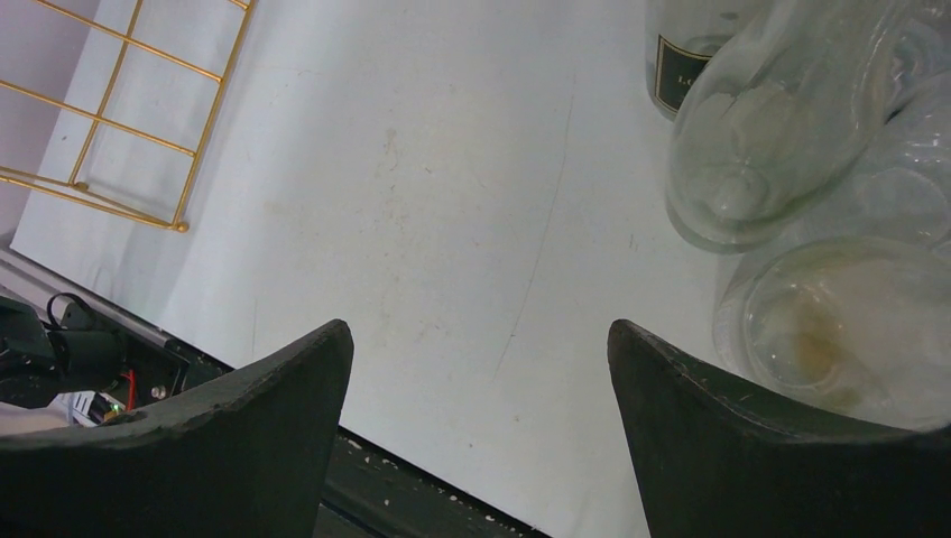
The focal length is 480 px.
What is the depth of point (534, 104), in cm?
41.0
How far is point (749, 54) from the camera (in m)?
0.19
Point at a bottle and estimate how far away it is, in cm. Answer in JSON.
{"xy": [784, 111], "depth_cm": 18.3}
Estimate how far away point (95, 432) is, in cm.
6.5
